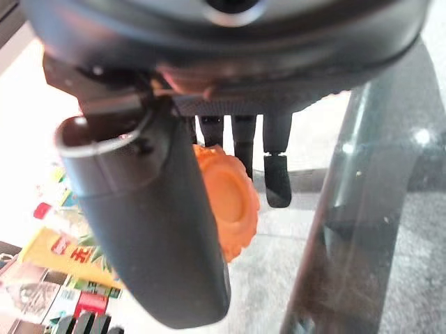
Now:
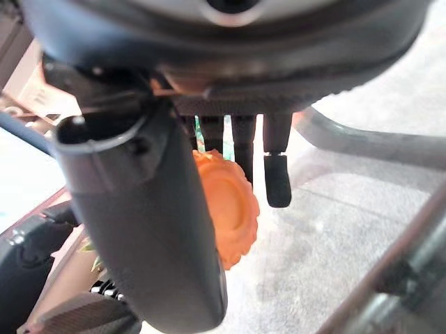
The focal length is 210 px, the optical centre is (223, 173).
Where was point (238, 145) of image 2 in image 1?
on the gripper
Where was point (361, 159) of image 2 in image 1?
hidden
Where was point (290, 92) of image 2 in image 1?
on the gripper
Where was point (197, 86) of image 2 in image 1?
on the gripper
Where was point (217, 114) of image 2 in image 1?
on the gripper
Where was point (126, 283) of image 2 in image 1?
on the gripper
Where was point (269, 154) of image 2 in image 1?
on the gripper
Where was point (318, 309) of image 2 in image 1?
out of view
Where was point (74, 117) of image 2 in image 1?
on the gripper
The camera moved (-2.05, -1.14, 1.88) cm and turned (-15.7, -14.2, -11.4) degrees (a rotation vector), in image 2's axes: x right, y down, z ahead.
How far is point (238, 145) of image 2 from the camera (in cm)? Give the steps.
In image 1: it moves with the camera, so can't triangulate
Depth ≈ 14.2 cm
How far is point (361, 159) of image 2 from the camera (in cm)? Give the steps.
In image 1: hidden, so can't triangulate
Depth ≈ 51.3 cm
